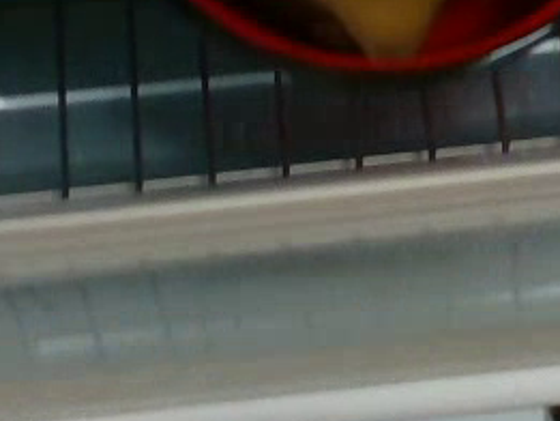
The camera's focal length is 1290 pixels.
I need to know: is the spot at pixel (247, 37) over 30 cm from the camera?
Answer: Yes.
Distance from the spot at pixel (243, 89) to the spot at pixel (410, 3) (cm)?
Answer: A string stretched from the spot at pixel (410, 3) to the spot at pixel (243, 89) would measure 7.8 cm.
What is the depth value of the spot at pixel (410, 3) (cm)?
Answer: The spot at pixel (410, 3) lies at roughly 39.4 cm from the camera.
camera to the spot at pixel (61, 160) distance pls
Use cm.
Answer: The spot at pixel (61, 160) has a depth from the camera of 45.2 cm.
